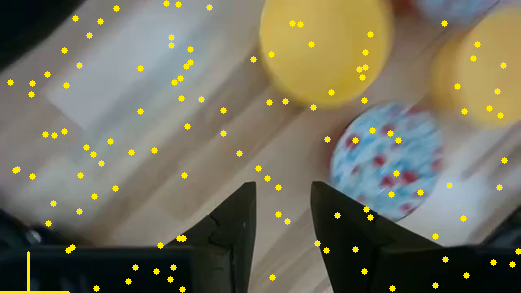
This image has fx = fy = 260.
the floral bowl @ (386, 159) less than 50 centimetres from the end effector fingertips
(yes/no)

Yes

